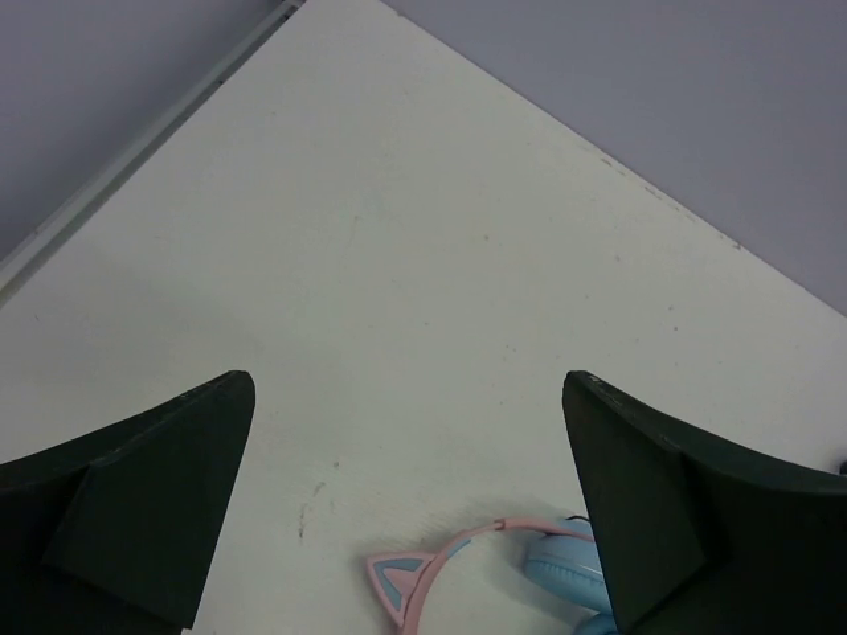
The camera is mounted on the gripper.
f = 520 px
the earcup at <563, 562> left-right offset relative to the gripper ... 10.8 cm to the right
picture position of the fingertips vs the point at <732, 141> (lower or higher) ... Lower
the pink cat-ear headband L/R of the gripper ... Left
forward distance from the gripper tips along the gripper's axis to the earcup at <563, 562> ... 2.4 cm
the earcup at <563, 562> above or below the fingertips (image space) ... Below
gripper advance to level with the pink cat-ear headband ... 1.8 cm
